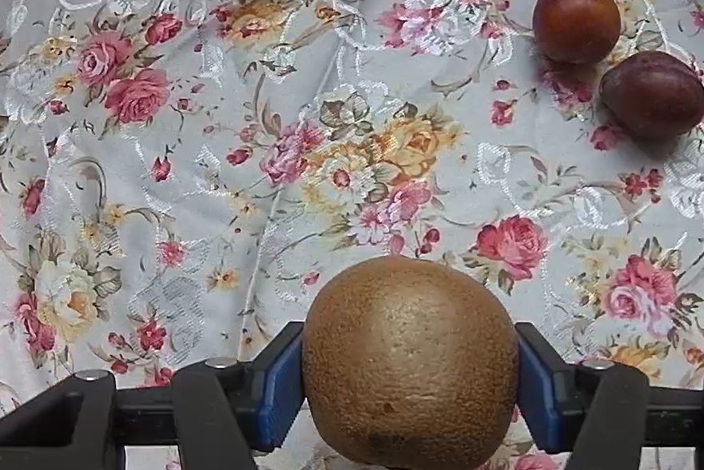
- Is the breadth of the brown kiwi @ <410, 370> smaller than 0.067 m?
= Yes
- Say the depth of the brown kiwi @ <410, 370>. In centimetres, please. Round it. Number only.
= 12
